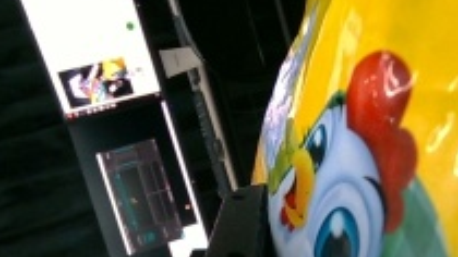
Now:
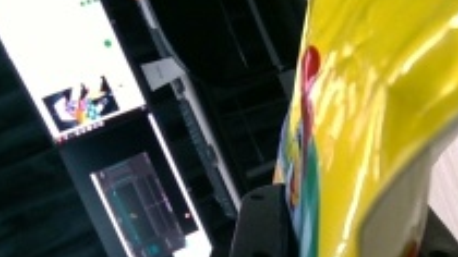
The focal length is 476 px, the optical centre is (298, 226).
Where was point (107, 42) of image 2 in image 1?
[130, 25]
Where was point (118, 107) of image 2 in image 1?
[133, 91]
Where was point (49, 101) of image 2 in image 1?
[64, 76]
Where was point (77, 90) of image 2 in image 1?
[94, 69]
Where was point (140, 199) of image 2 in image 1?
[143, 185]
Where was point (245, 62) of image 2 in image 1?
[263, 60]
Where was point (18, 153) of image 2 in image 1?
[29, 125]
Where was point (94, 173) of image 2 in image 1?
[100, 153]
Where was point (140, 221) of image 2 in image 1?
[140, 206]
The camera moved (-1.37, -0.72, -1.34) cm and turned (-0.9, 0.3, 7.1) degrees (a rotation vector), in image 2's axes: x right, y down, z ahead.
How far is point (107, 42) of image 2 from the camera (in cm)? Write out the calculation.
Match in image 1: (130, 25)
Lens distortion: small
Without the rotation = (130, 25) rotated by (0.9, -0.3, -7.1) degrees = (102, 38)
Parallax in x = 102 - 107 = -5 px, too small to triangulate
Depth by eye ≈ 161.0 cm
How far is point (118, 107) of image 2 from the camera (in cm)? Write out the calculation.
Match in image 1: (133, 91)
Lens distortion: small
Without the rotation = (133, 91) rotated by (0.9, -0.3, -7.1) degrees = (114, 104)
Parallax in x = 114 - 118 = -4 px, too small to triangulate
Depth by eye ≈ 166.5 cm
